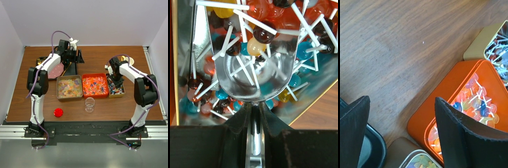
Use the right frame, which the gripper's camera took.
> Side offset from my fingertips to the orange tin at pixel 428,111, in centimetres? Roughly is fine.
4 right
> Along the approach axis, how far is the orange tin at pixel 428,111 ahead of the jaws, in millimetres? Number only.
45
